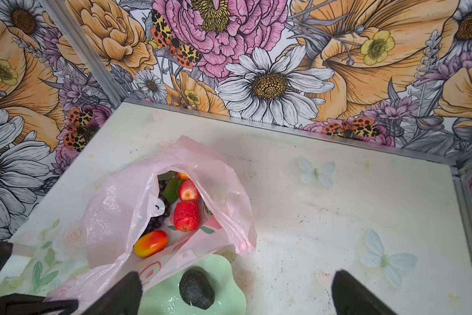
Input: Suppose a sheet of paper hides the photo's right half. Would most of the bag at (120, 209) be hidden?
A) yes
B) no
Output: B) no
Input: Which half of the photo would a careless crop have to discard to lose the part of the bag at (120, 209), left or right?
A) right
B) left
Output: B) left
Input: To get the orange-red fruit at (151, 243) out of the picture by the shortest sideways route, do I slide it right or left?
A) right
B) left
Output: B) left
